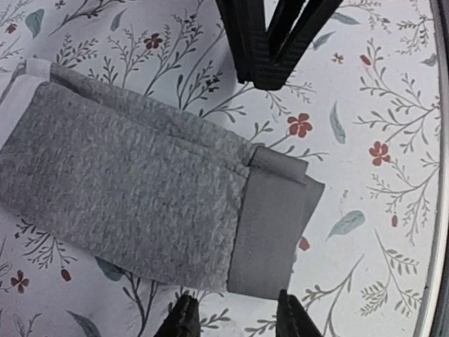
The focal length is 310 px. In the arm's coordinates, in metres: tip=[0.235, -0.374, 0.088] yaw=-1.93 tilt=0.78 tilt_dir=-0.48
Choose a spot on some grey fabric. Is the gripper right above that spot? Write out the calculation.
Grey fabric: at (135, 180)
Where the gripper would land: (224, 287)
Error right in the picture ~ -0.047 m
Error up in the picture ~ 0.055 m
Picture right, in the arm's axes = (cos(yaw), sin(yaw)) = (cos(-1.93), sin(-1.93)) = (-0.352, -0.936)
Picture up, in the arm's axes = (-sin(yaw), cos(yaw)) = (0.936, -0.352)
Move = error right * picture right + error up * picture up = -0.047 * (-0.352, -0.936) + 0.055 * (0.936, -0.352) = (0.068, 0.025) m
New position = tip + move = (0.235, -0.374) + (0.068, 0.025) = (0.303, -0.349) m
Distance to move = sqrt(0.068**2 + 0.025**2) = 0.072 m
Lined up (within 0.02 m)? 0.072 >= 0.02, so no
